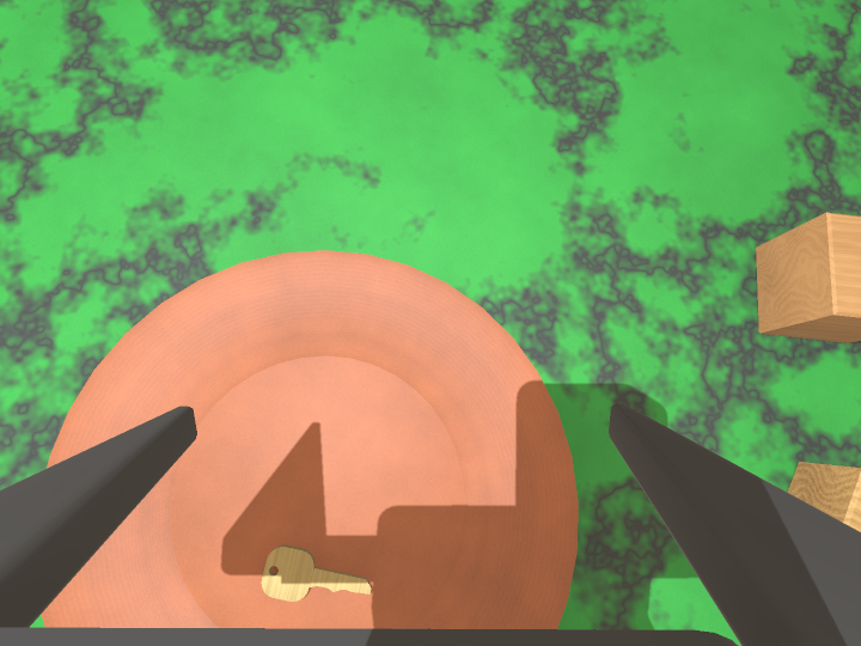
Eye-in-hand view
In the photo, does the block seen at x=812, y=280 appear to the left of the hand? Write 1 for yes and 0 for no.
0
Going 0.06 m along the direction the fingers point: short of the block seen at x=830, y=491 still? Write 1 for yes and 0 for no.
1
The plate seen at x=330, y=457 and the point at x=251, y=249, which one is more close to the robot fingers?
The plate.
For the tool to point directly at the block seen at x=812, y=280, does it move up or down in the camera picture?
Up.
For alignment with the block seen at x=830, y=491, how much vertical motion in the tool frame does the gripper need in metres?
0.072 m down.
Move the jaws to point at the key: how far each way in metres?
0.048 m to the left; 0.107 m down.
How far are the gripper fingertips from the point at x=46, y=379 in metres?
About 0.204 m.
